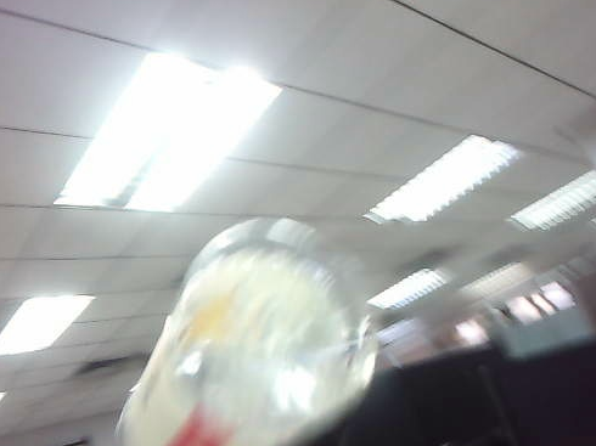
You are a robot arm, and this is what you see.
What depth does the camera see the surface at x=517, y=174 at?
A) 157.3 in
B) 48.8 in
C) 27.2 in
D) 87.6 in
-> A
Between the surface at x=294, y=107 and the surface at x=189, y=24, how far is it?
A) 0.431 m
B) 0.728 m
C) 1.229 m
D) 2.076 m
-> B
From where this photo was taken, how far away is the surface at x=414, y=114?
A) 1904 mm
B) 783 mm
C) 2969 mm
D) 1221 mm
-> C
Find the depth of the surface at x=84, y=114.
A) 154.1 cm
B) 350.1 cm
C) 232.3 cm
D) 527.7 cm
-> C
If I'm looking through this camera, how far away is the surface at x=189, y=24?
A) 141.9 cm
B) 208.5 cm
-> B
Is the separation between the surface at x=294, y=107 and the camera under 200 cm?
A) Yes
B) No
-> B
